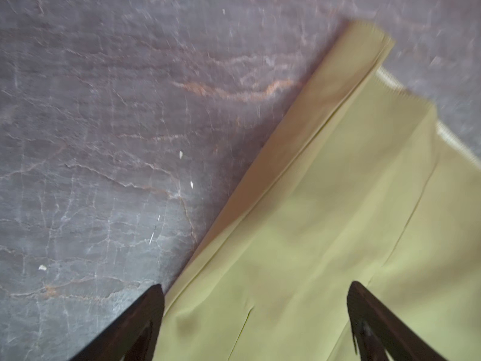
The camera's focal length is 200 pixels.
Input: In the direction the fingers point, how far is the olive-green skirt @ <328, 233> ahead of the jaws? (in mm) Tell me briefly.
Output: That'd be 105 mm.
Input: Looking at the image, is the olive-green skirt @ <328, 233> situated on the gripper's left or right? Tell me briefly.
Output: Right, no doubt.
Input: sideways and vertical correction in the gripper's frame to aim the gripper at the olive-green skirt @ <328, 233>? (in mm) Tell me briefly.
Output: The gripper should go 79 mm right and 57 mm down.
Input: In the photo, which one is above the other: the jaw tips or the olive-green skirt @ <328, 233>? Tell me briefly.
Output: In the photo, the olive-green skirt @ <328, 233> is above the jaw tips.
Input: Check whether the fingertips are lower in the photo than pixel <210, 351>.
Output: No.
